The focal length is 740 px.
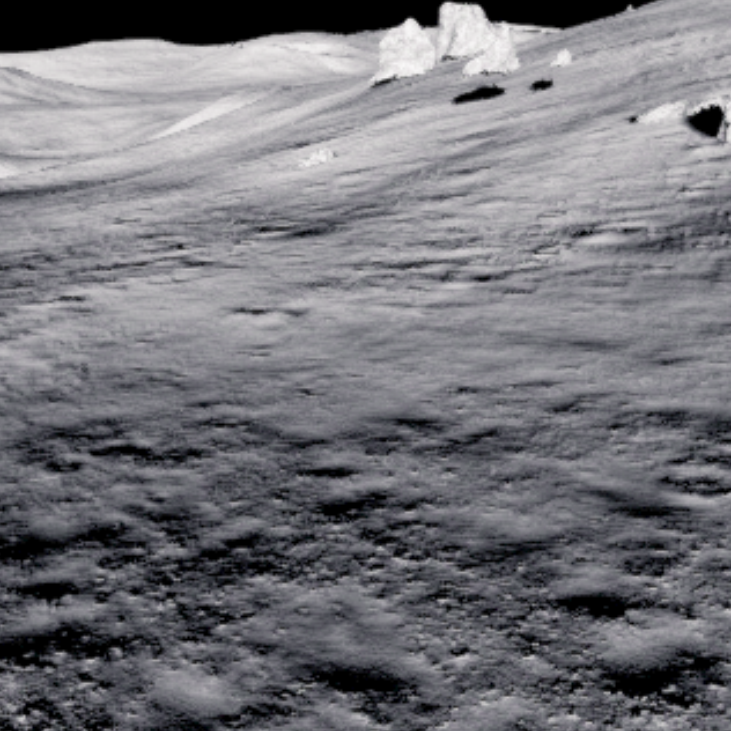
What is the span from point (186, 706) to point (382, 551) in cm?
294

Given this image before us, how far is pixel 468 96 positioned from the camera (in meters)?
51.1

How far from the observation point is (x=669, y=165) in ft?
86.7

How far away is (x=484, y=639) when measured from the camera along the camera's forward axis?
22.1ft

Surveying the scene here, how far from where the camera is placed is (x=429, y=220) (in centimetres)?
2660

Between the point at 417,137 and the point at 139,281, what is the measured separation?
73.0 ft

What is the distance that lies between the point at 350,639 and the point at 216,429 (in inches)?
237

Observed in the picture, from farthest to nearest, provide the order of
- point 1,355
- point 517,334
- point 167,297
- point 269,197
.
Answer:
point 269,197
point 167,297
point 1,355
point 517,334

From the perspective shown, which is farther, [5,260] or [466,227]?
[5,260]

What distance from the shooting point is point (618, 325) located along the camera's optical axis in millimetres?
14866

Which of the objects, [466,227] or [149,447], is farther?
[466,227]

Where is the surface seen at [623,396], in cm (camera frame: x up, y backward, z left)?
(-53, -1174, -375)

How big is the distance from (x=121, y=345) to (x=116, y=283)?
7813mm

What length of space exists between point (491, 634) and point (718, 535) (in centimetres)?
287

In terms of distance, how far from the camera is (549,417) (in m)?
11.4

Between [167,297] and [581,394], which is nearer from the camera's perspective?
[581,394]

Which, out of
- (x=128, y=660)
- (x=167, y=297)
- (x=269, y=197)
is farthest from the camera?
(x=269, y=197)

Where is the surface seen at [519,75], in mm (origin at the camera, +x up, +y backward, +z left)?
(19271, -54494, -9823)

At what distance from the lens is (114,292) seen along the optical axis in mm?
23493

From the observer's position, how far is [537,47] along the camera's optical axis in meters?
76.2

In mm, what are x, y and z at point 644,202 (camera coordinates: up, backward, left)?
(4582, -23583, -7858)

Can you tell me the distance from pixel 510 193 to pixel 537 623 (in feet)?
74.8

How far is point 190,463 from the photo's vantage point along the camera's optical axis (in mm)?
10923
